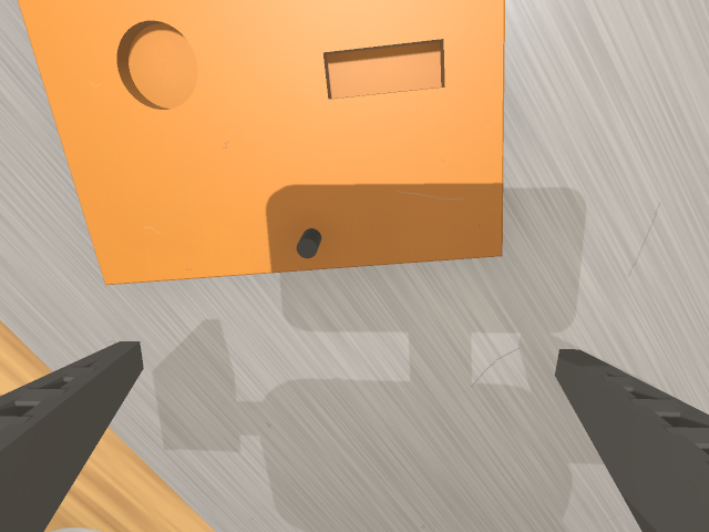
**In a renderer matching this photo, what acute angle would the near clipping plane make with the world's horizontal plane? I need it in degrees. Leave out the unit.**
21

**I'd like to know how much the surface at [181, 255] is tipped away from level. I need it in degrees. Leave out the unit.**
0

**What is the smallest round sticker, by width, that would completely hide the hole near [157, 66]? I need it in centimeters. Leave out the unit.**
2.1

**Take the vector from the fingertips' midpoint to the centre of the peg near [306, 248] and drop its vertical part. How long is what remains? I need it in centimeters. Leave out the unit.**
2.0

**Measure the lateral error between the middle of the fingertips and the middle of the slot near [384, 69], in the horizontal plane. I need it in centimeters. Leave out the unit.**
5.9

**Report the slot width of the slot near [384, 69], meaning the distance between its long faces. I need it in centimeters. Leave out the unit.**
1.1

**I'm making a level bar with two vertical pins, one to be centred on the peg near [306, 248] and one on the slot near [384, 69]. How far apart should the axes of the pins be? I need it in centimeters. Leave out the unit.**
4.8

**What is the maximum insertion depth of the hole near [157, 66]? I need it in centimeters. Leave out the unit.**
0.6

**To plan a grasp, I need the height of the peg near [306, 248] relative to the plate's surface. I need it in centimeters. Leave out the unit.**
1.0

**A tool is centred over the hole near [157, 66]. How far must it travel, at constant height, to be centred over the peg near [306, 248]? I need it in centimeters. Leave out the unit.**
5.8

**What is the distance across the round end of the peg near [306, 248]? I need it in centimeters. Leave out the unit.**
0.5

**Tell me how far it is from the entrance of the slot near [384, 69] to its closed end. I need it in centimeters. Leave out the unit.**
0.8

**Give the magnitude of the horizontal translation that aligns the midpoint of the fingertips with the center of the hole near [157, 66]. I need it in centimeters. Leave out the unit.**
7.9

